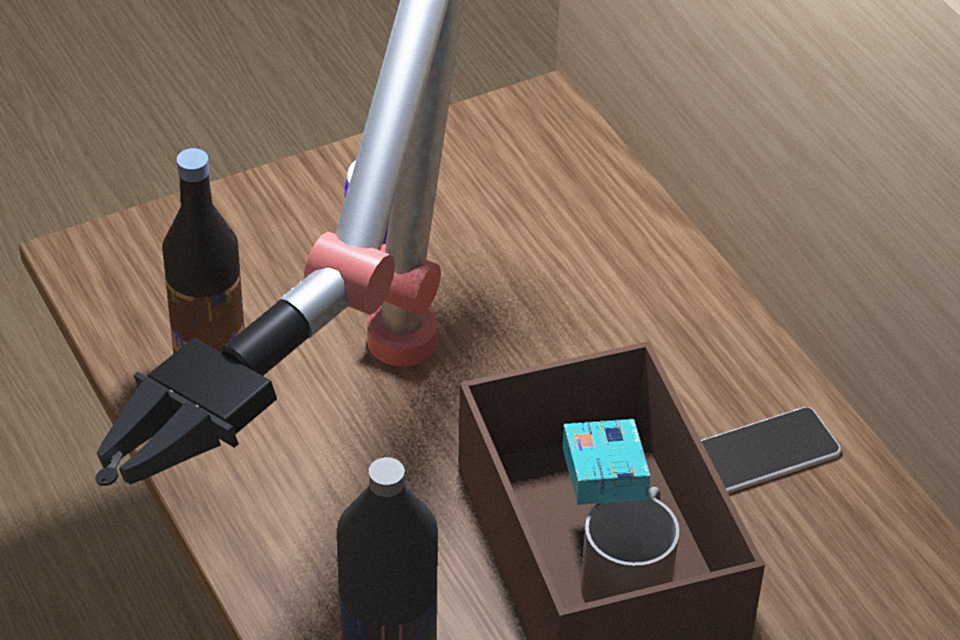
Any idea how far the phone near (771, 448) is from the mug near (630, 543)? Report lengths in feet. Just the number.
0.7
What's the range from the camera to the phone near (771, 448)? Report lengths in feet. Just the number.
7.8
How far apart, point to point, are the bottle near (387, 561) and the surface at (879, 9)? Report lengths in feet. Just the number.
2.3
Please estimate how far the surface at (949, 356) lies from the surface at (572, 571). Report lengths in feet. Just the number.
1.4
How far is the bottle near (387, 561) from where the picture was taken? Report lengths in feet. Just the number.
6.4
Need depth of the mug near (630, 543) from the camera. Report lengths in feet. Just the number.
7.4
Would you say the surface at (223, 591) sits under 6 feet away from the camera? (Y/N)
N
